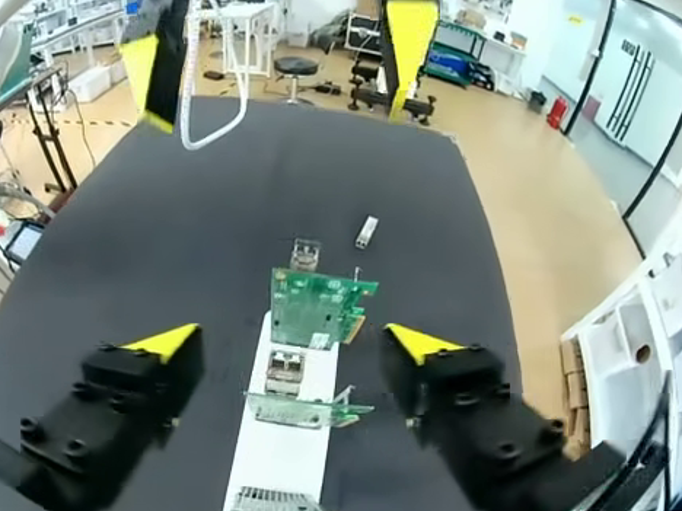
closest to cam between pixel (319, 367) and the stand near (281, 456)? Should be the stand near (281, 456).
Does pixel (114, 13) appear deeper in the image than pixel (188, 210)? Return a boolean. True
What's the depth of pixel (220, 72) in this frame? 94.4 in or so.
